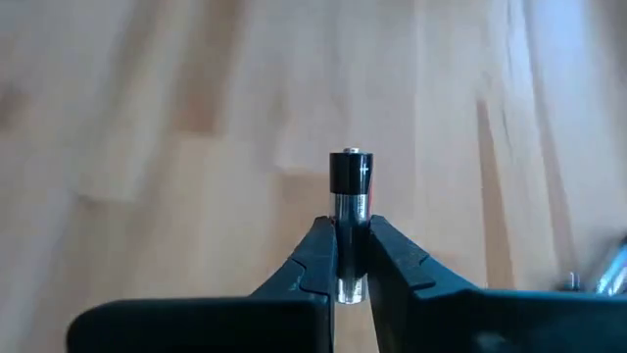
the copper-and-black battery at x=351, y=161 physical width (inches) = 0.4
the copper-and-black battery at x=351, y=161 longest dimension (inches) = 1.9
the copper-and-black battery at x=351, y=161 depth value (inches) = 3.9
